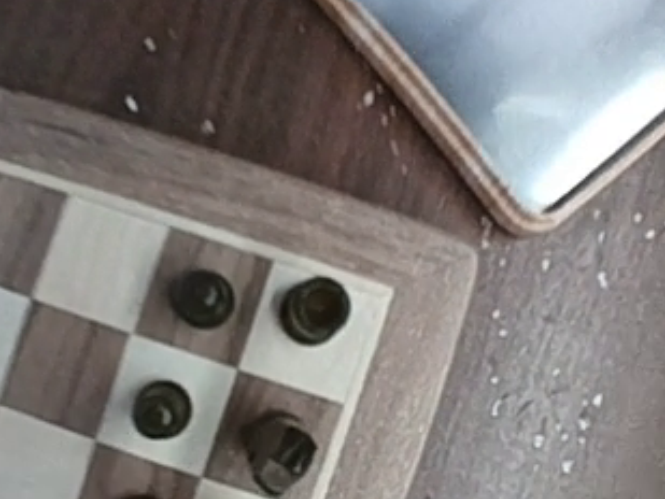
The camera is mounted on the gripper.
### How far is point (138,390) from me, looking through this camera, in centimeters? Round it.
18cm

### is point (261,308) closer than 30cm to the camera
yes

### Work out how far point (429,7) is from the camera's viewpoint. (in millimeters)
236mm

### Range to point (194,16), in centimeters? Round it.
23cm

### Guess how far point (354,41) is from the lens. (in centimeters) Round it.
23cm

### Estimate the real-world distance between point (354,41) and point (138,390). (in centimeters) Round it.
13cm

